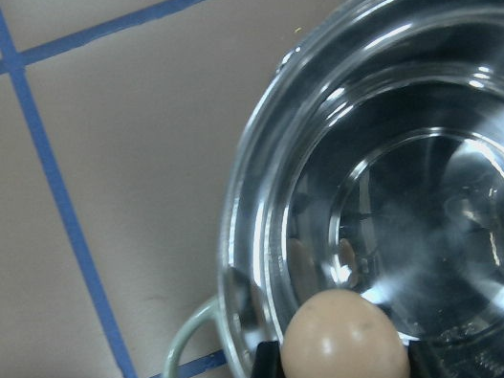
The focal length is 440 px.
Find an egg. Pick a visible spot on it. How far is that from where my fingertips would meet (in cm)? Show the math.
Where the fingertips would meet: at (343, 369), depth ≈ 16.0 cm
Egg: at (342, 351), depth ≈ 13.4 cm
Forward = object depth − fingertip depth = 13.4 − 16.0 = -2.6 cm
Right of the fingertips ≈ -0.2 cm
Down from the fingertips ≈ -1.5 cm
Total distance = √(forward² + right² + down²) = √((-2.6)² + (-0.2)² + (-1.5)²) = 3.0 cm
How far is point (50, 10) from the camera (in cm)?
29.9
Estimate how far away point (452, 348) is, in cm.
27.1
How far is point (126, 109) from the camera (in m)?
0.302
